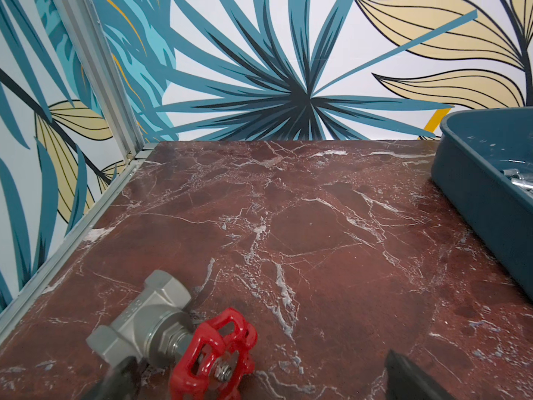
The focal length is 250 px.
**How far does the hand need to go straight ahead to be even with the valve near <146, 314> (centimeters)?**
6.1 cm

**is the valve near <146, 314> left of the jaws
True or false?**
true

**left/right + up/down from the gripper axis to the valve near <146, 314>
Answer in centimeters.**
left 7.8 cm, down 3.8 cm

